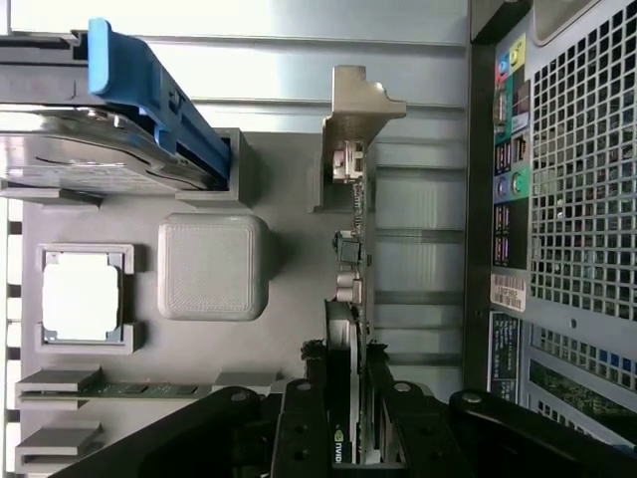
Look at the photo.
<question>Does the processor @ x=82, y=296 fall at a range of less than 50 cm from the camera? Answer yes or no.</question>
<answer>Yes.</answer>
<question>Kindly provide the distance between the processor @ x=82, y=296 and the tray @ x=214, y=339. Answer in centimeters. No need to be exact.</question>
<answer>8 cm.</answer>
<question>Between the blue clip @ x=149, y=90 and the green memory stick @ x=119, y=390, what's the distance? Answer in centimeters. No need to be exact.</question>
<answer>19 cm.</answer>
